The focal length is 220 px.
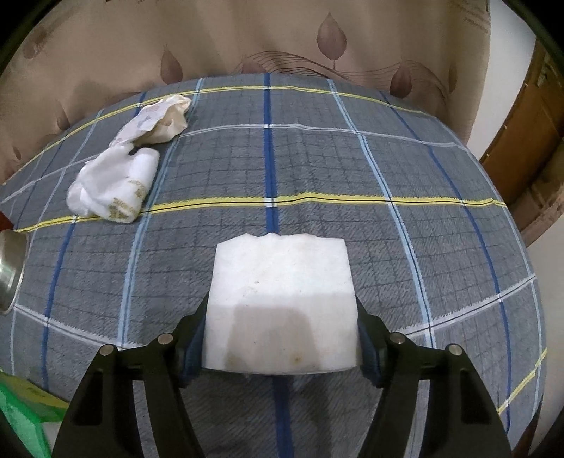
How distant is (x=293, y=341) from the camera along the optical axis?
82mm

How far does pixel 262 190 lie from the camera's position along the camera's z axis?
167 mm

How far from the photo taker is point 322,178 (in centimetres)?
17.6

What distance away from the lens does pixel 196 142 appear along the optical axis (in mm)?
198

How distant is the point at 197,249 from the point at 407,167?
21.6 centimetres

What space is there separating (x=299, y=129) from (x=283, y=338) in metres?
0.208

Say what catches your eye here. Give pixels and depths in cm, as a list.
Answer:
- checked cloth (317, 158): 19.0 cm
- white sponge block (280, 299): 9.4 cm

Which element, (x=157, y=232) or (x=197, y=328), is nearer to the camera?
(x=197, y=328)

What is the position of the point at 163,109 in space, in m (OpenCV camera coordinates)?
(-0.119, -0.131, 0.167)

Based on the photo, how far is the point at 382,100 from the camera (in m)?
0.285

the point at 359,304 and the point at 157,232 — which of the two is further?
the point at 157,232

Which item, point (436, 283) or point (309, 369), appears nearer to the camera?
point (309, 369)

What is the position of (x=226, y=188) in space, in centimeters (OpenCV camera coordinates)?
(-4.3, -4.1, 16.6)

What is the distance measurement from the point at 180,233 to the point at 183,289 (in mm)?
43

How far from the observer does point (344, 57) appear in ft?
0.851

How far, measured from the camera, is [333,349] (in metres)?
0.080

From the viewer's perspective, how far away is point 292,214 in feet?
0.513
